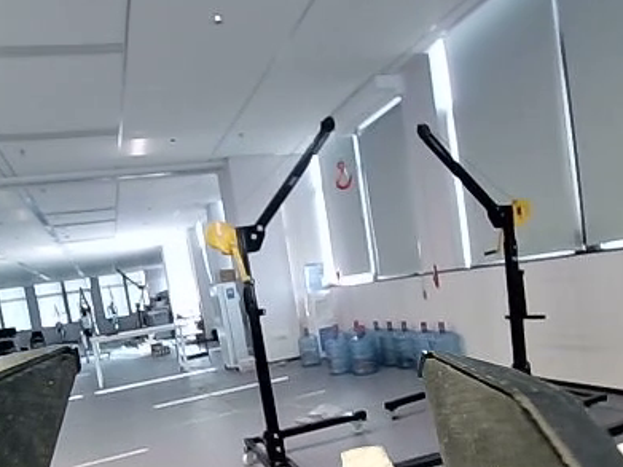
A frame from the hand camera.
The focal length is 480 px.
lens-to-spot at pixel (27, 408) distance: 7.2 centimetres
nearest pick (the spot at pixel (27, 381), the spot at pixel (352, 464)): the spot at pixel (27, 381)
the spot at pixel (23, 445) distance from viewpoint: 6.9 centimetres
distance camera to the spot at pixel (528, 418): 6.4 centimetres
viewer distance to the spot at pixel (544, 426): 6.2 centimetres
